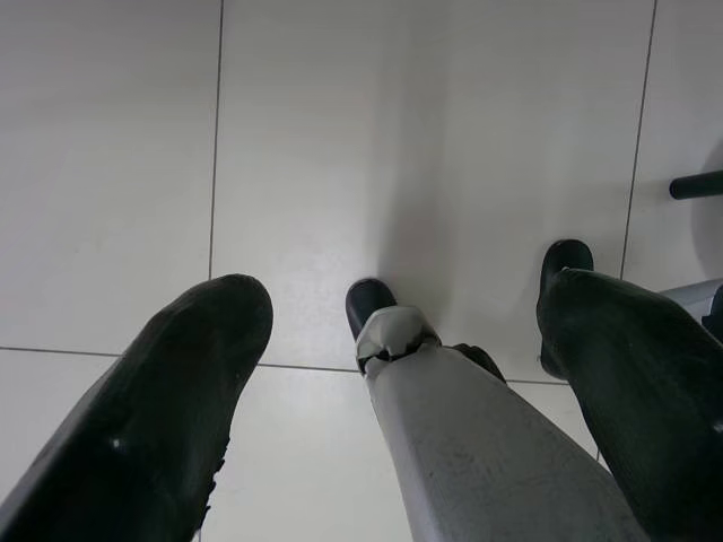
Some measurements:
Q: Guess how far the point at (323, 262) is from the lens. Measure in cm.
A: 61.0 cm.
Q: Guess how far the point at (323, 426) is from the lens. Measure in cm.
A: 63.9 cm.
Q: Guess how far the point at (260, 330) is from the lens. Measure in cm.
A: 9.6 cm.
Q: Guess how far the point at (217, 268) is from the lens. Measure in cm.
A: 60.5 cm.
Q: Guess how far the point at (650, 197) is from the lens. Measure in cm.
A: 62.1 cm.
Q: Guess how far the point at (430, 71) is from the lens. Measure in cm.
A: 59.4 cm.
Q: If I'm looking through this camera, how far away is the point at (531, 207) (cm)?
A: 61.6 cm.
